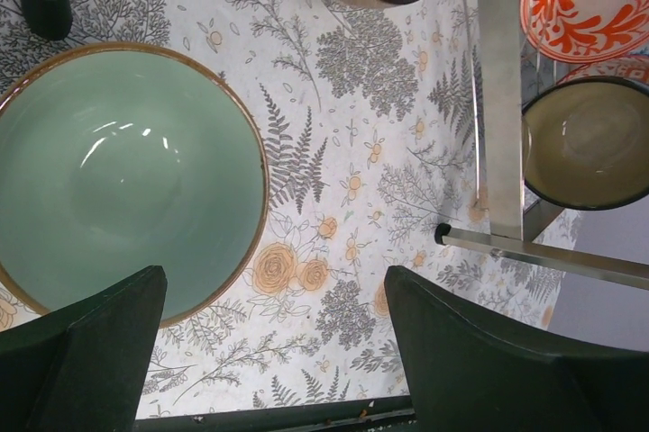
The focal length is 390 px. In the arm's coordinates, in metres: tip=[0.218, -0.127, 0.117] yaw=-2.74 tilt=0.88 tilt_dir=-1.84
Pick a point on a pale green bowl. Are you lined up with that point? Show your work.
Pale green bowl: at (117, 180)
Spot straight below the gripper: (197, 230)
Offset right in the picture ≈ -0.034 m
Offset up in the picture ≈ 0.027 m
Picture right, in the arm's axes = (cos(yaw), sin(yaw)) = (cos(-2.74), sin(-2.74)) = (-0.920, -0.391)
Picture up, in the arm's axes = (-sin(yaw), cos(yaw)) = (0.391, -0.920)
Move = offset right · picture right + offset up · picture up = -0.034 · (-0.920, -0.391) + 0.027 · (0.391, -0.920) = (0.042, -0.012) m
New position = tip + move = (0.218, -0.127) + (0.042, -0.012) = (0.260, -0.139) m
Length of the move = √(0.042² + (-0.012)²) = 0.044 m
Lined up (within 0.02 m)? 0.044 ≥ 0.02, so no
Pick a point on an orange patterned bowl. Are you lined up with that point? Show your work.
Orange patterned bowl: at (580, 31)
Spot straight below the gripper: (197, 230)
Offset right in the picture ≈ 0.384 m
Offset up in the picture ≈ 0.147 m
Picture right, in the arm's axes = (cos(yaw), sin(yaw)) = (cos(-2.74), sin(-2.74)) = (-0.920, -0.391)
Picture up, in the arm's axes = (-sin(yaw), cos(yaw)) = (0.391, -0.920)
Move = offset right · picture right + offset up · picture up = 0.384 · (-0.920, -0.391) + 0.147 · (0.391, -0.920) = (-0.296, -0.285) m
New position = tip + move = (0.218, -0.127) + (-0.296, -0.285) = (-0.078, -0.412) m
Length of the move = √((-0.296)² + (-0.285)²) = 0.411 m
Lined up (within 0.02 m)? 0.411 ≥ 0.02, so no
